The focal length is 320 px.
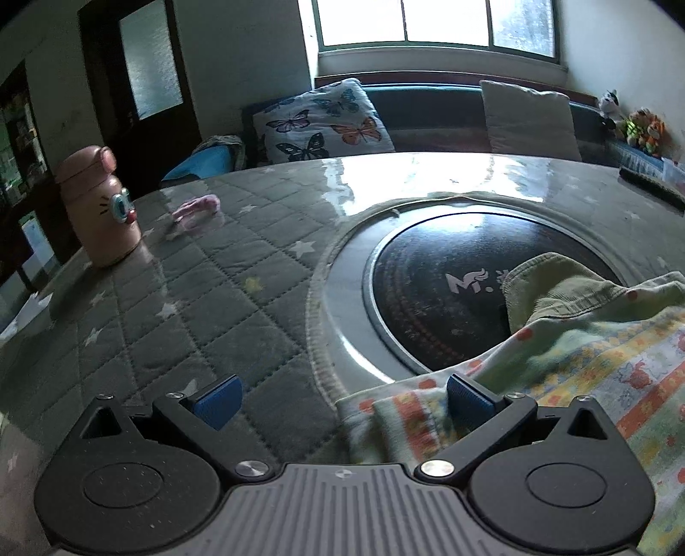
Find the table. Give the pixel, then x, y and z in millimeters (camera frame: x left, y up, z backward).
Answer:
(240, 278), at (91, 19, -264)

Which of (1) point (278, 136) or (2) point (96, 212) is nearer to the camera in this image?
(2) point (96, 212)

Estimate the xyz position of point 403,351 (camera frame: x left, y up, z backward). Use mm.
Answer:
(-36, -32, -193)

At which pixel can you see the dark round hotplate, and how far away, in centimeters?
[463, 274], 24.1 centimeters

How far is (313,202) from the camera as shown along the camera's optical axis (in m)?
0.367

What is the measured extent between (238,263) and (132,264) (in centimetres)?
15.8

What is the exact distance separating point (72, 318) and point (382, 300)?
32.8 cm

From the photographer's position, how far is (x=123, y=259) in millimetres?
332

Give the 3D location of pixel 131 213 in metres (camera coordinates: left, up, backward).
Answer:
(0.271, 0.110, -0.326)

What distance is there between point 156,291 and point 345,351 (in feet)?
0.655

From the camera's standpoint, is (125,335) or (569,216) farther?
(569,216)

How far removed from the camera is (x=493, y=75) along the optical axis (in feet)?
5.729

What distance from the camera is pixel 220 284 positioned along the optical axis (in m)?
0.263

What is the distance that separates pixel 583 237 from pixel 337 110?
1.452 m

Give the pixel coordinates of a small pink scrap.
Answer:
[197, 208]

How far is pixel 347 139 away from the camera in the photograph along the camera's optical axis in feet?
4.551

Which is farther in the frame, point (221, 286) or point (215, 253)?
point (215, 253)

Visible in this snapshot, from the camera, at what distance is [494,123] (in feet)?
4.724

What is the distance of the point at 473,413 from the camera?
11.1 cm

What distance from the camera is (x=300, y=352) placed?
19.6cm
